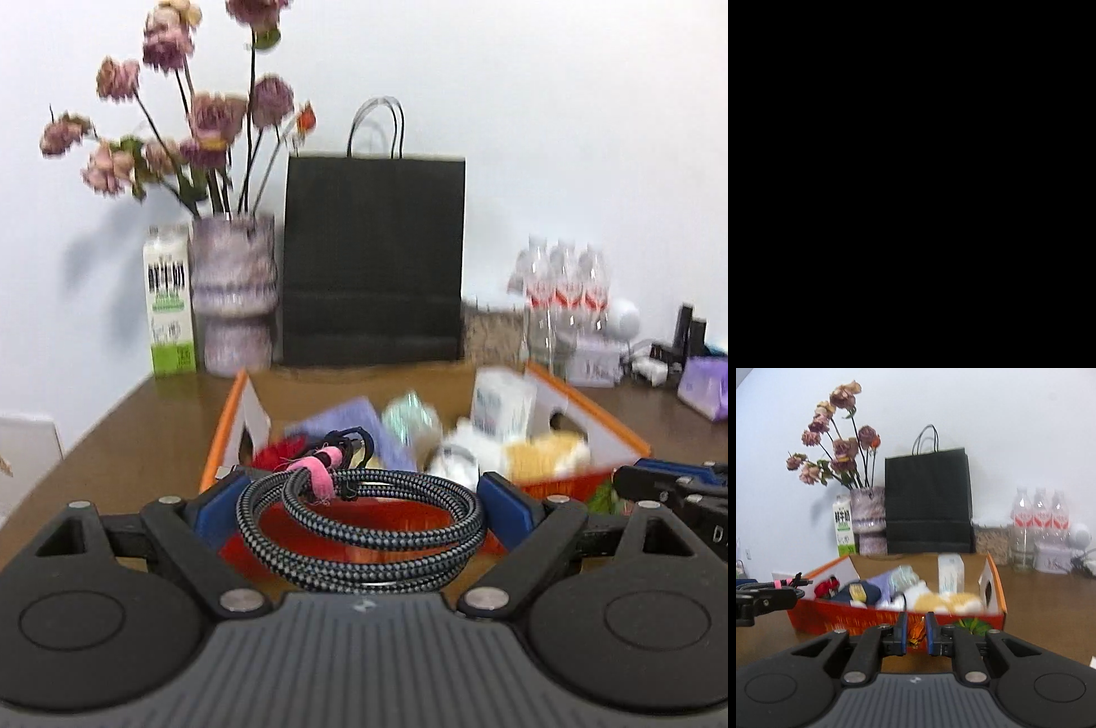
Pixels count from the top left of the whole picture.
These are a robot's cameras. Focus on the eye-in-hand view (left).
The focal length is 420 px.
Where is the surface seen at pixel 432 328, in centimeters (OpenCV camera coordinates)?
(9.9, -5.2, 60.1)

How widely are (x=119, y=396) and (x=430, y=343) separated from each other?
616 mm

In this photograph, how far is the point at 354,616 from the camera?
54 millimetres

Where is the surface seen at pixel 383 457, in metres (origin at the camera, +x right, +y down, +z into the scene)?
(0.018, 0.083, 0.367)

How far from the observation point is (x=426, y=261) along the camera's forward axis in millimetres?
574

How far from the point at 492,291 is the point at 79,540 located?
695 millimetres

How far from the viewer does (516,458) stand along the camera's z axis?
11.84 inches

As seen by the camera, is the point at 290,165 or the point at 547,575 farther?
the point at 290,165

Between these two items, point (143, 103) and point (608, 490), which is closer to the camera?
point (608, 490)

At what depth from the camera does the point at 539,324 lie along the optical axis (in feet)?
2.025

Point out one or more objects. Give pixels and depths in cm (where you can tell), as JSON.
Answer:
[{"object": "coiled cable", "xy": [364, 526]}, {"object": "orange box", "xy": [587, 414], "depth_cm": 35.4}]

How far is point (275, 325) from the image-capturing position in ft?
2.132

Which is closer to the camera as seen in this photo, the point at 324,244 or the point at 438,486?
the point at 438,486

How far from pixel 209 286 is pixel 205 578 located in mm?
558

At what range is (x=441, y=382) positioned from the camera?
46.5 centimetres

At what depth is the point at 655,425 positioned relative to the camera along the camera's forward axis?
0.468 metres

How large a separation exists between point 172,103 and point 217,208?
0.283 meters

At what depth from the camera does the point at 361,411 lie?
16.71 inches
